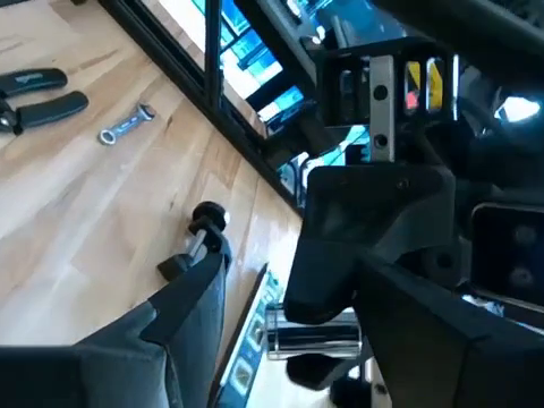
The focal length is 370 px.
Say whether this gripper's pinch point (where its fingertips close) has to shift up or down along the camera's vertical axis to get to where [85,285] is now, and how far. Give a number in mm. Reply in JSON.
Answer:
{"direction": "down", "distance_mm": 43}

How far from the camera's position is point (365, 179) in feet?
0.49

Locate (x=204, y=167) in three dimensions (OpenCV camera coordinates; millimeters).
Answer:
(-92, -50, 496)

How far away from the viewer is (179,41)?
1.942 feet

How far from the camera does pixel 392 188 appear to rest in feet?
0.47

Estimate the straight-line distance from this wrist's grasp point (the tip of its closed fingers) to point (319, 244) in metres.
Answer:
0.02

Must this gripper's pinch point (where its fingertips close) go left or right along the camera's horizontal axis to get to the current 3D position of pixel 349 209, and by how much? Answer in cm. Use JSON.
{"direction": "right", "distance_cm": 2.4}

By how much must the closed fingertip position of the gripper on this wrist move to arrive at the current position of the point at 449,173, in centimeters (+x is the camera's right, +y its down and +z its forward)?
(5.8, -3.0, 2.6)

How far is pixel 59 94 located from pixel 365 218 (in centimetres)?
33.4

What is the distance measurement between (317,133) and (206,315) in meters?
0.52

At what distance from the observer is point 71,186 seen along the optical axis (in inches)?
12.07

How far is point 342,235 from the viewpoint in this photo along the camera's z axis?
0.13 meters

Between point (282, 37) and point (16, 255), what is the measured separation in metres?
0.74

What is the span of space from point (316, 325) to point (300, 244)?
0.03 m

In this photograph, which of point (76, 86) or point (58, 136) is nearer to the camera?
point (58, 136)

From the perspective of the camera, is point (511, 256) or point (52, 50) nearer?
point (511, 256)

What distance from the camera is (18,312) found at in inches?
8.92

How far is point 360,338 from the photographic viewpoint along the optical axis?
0.352ft

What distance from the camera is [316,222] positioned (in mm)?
139

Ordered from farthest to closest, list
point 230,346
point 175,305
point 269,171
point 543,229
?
point 269,171 → point 230,346 → point 543,229 → point 175,305

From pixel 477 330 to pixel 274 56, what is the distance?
0.88 metres

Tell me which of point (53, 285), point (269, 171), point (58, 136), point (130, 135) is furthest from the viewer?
point (269, 171)

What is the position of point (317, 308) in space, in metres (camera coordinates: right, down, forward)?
(0.013, 0.029, 0.102)

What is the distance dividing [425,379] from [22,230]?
0.911 feet

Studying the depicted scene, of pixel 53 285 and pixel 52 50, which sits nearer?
pixel 53 285

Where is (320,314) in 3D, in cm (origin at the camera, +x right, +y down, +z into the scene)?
(1.3, 3.1, 10.2)

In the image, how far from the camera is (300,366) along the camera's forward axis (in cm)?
10.9
